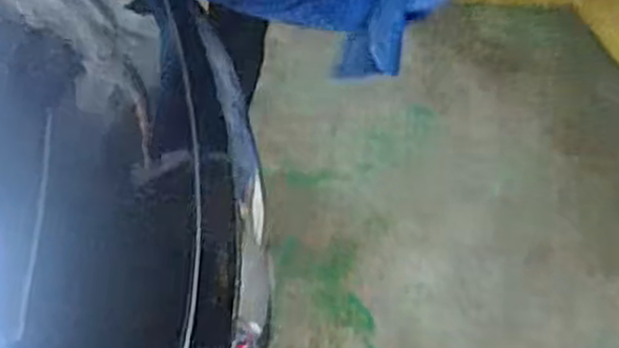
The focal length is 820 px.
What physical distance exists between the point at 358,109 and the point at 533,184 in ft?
1.569

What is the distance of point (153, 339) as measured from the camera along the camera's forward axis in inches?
46.70

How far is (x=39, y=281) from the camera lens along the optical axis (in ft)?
4.201

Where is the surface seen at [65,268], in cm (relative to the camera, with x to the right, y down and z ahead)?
(-38.9, 15.5, 128.6)

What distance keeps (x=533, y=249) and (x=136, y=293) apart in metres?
1.247

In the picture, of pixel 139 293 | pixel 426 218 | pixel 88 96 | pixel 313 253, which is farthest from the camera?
pixel 426 218

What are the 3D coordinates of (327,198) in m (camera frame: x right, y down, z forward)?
(0.033, 0.052, 1.913)

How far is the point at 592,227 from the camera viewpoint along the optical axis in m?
2.288

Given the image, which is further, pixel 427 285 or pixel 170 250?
pixel 427 285

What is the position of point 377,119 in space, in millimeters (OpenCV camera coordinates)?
(178, -153, 2321)

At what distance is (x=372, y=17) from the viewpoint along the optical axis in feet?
5.189

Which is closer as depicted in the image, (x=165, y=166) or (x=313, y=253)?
(x=165, y=166)

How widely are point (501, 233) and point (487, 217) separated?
0.182 ft

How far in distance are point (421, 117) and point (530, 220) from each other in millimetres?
369

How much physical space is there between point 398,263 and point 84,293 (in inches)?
35.10

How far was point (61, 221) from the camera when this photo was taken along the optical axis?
4.409 feet

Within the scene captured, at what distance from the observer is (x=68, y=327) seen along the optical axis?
1218 mm

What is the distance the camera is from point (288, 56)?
2328mm

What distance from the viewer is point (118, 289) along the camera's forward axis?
124.7cm

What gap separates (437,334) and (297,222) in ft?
1.200

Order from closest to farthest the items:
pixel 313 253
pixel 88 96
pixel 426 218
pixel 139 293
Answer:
pixel 139 293 < pixel 88 96 < pixel 313 253 < pixel 426 218

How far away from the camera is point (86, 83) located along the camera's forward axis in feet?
4.872

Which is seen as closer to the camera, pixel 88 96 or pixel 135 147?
pixel 135 147
